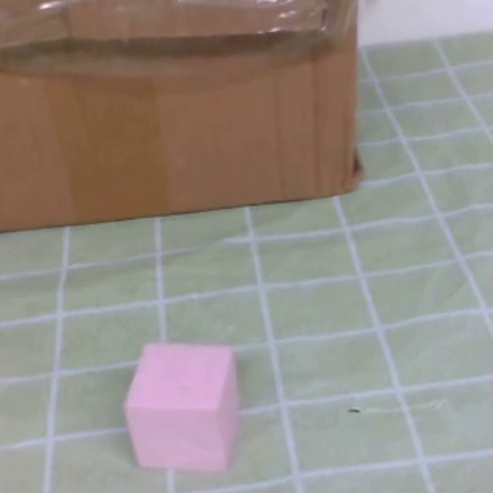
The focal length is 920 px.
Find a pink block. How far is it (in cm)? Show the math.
Pixel: (183, 406)
Endpoints: (178, 470), (184, 343)
Span in the image = √((184 − 178)² + (470 − 343)²) = 127 px
Physical span ≈ 4.8 cm
Distance from the camera = focal length × physical span ÷ span in the image = 920 × 4.8 ÷ 127 = 34.8 cm
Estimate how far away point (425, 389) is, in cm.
37.6
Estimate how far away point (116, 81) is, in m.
0.43
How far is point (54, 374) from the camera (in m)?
0.40
